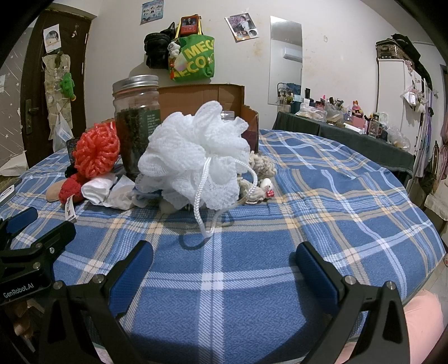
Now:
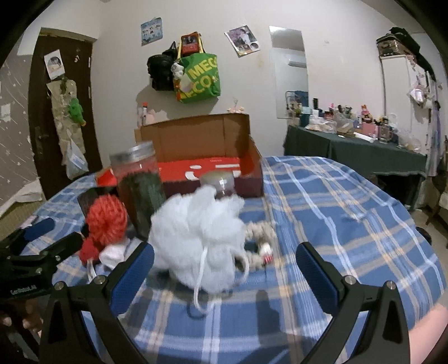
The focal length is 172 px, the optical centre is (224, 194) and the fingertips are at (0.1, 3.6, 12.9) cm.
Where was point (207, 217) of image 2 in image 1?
[213, 126]
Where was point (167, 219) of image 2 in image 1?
[171, 123]
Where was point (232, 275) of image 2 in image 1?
[237, 193]
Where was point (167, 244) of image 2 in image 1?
[168, 145]
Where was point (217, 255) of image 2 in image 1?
[221, 166]
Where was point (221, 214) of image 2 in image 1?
[226, 128]
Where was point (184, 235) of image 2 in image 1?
[188, 137]
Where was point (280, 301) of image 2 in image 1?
[289, 232]
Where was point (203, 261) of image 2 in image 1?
[206, 170]
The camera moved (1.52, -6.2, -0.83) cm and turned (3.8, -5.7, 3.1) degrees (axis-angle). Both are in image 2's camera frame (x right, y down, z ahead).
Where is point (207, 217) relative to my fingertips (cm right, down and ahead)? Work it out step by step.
In image 1: (213, 126)
Lens distortion: small
With the camera's turn undone = (213, 126) rotated by (-3.8, 5.7, -3.1) degrees = (227, 139)
Parallax in y = 139 - 217 = -78 px
Pixels from centre = 139 - 194 = -55 px
Depth = (focal length · move down - pixels from centre · move ahead) / parallax = (172 · (-6.2) - (-55) · (-0.83)) / (-78) = (-1066.4 - 45.65) / (-78) = -1112.05 / (-78) = 14.3 cm
Right of the camera = (x - centre x) · depth / focal length = (207 - 224) · 14.3 / 172 = -1.4 cm
Down from the camera = (y - centre y) · depth / focal length = (217 - 194) · 14.3 / 172 = 1.9 cm
Offset = (right, down, depth) - fingertips = (-1.4, 1.9, 14.3) - (0.1, 3.6, 12.9) = (-1.5, -1.7, 1.4) cm
Is that point where the fingertips would close? no
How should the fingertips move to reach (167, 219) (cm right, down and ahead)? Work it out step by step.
In image 1: (171, 123)
Lens distortion: too large to triangulate
Depth ≈ 13.0 cm
Right of the camera ≈ -4.5 cm
Down from the camera ≈ 2.0 cm
Offset = (right, down, depth) - fingertips = (-4.5, 2.0, 13.0) - (0.1, 3.6, 12.9) = (-4.6, -1.6, 0.1) cm
Is that point where the fingertips would close? maybe
